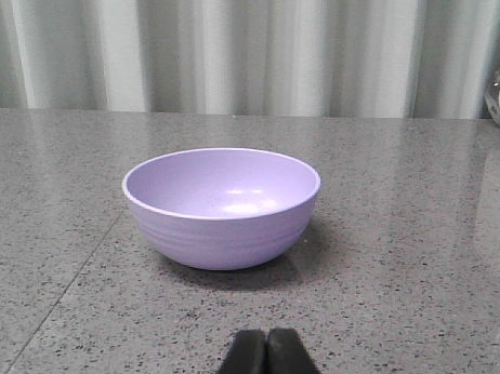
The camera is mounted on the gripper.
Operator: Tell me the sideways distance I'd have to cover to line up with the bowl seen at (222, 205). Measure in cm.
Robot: 3.3 centimeters left.
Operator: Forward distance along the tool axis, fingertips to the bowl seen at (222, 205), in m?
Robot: 0.305 meters.
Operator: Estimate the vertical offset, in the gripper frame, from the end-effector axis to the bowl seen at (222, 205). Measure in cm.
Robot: 6.0 centimeters down.
